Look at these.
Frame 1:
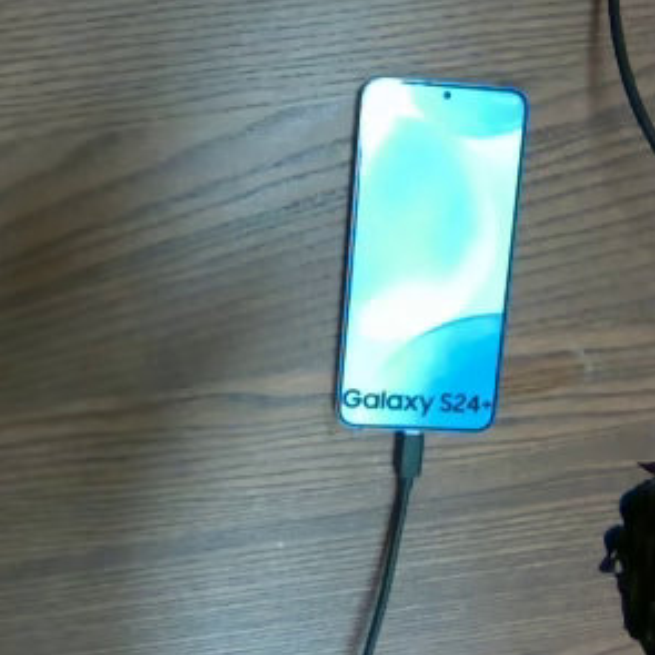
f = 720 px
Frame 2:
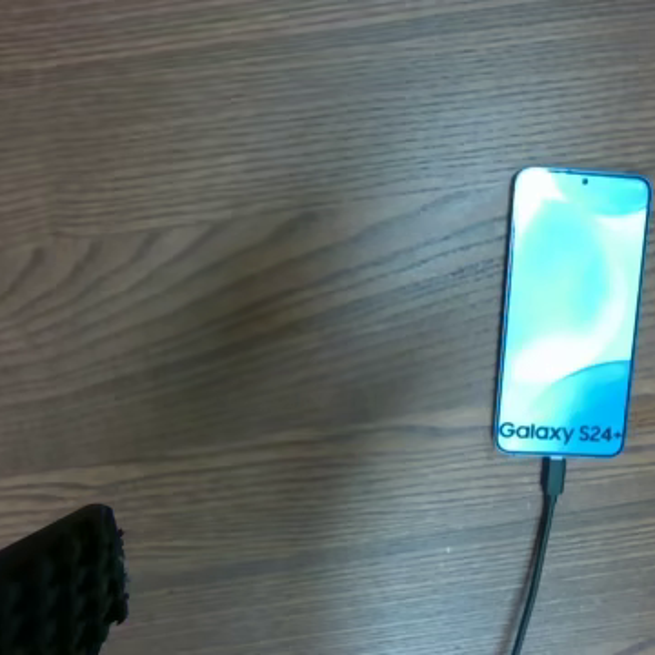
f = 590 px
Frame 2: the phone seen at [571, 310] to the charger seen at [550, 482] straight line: 10 centimetres
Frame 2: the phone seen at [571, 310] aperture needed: 7 centimetres
